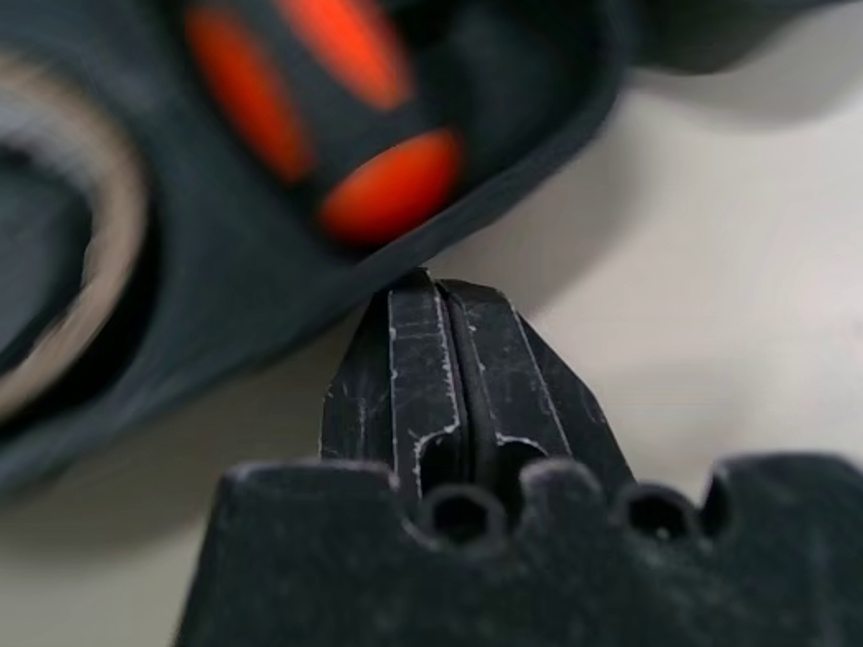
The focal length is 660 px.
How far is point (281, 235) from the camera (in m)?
0.097
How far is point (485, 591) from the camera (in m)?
0.050
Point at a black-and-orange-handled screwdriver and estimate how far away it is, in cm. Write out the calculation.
Pixel: (299, 51)
Endpoints: (210, 90), (388, 17)
Size in pixels = sqrt((388 - 210)^2 + (90 - 17)^2) = 192 px
True size: about 3.1 cm
Distance from the camera = focal length * true size / size in pixels = 660 * 3.1 / 192 = 10.7 cm
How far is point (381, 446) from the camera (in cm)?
6.4
